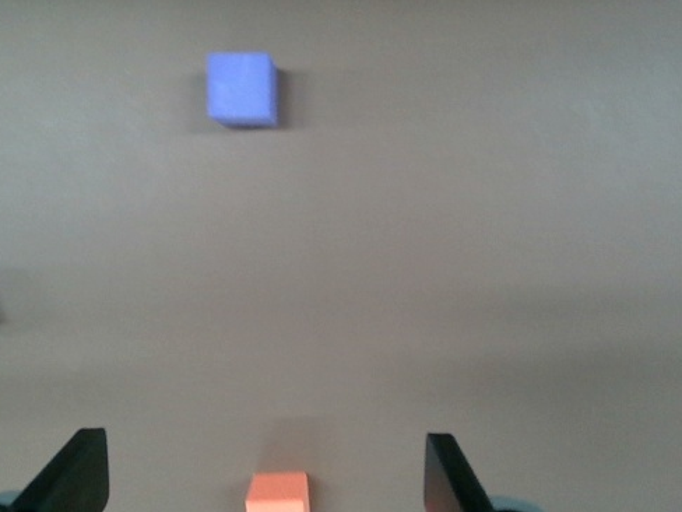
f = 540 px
### Quick check: how far is pixel (x=173, y=114) from pixel (x=580, y=453)? Measure in centimetres. Format: JSON
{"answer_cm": 58.3}

### Estimate the camera's range to pixel (x=80, y=287). Measure in centimetres. Format: JSON
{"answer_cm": 58.8}

### Give the depth of pixel (x=173, y=114) relative to the camera. Measure in centimetres. Format: JSON
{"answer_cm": 56.7}

### How far does pixel (x=505, y=55) lie from the point of view of this shot? Measure in centimetres. Format: JSON
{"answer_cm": 56.7}

### Report the depth value at pixel (x=440, y=319). Measure in centimetres. Format: JSON
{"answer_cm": 59.9}

### What's the range from the camera to pixel (x=580, y=453)? Measure in centimetres. Format: JSON
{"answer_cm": 62.0}

### i need the depth for pixel (x=617, y=335)
Measure in centimetres. Format: JSON
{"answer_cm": 60.4}

